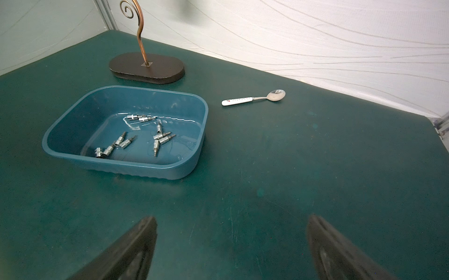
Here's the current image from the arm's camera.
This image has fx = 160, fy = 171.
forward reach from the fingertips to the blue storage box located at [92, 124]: 9.5 in
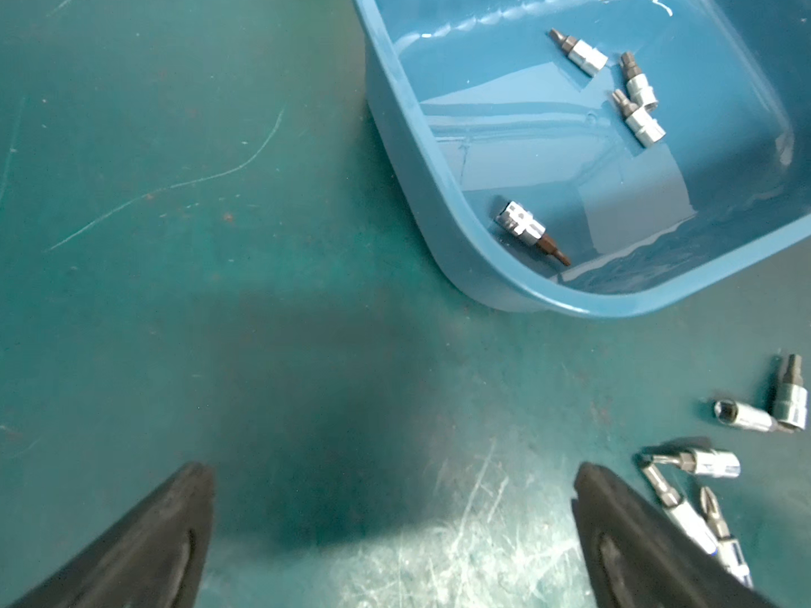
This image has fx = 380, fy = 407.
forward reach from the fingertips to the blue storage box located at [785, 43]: 6.4 in
